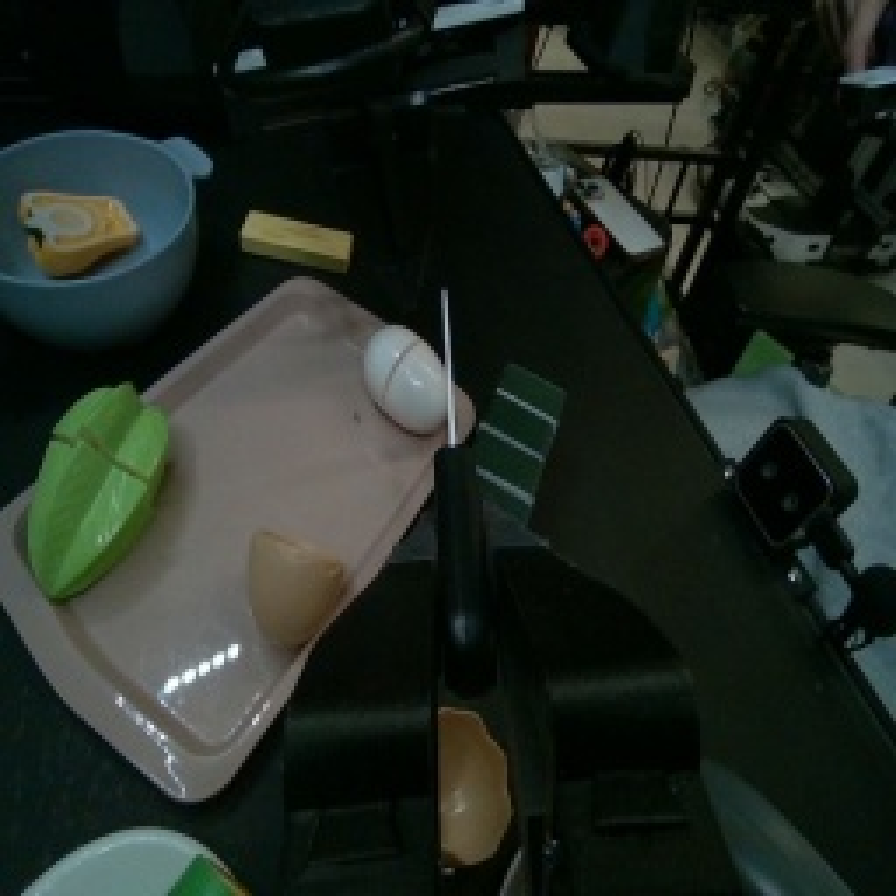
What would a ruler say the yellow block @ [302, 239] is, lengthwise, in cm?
It comes to about 8.5 centimeters.
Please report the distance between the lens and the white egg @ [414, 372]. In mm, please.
Estimated at 346 millimeters.
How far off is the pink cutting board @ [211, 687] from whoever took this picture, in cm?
I'd say 26.4 centimeters.
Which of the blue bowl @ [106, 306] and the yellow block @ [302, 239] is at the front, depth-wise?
Closer: the blue bowl
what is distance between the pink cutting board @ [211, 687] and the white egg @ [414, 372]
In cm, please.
Just about 17.5 centimeters.
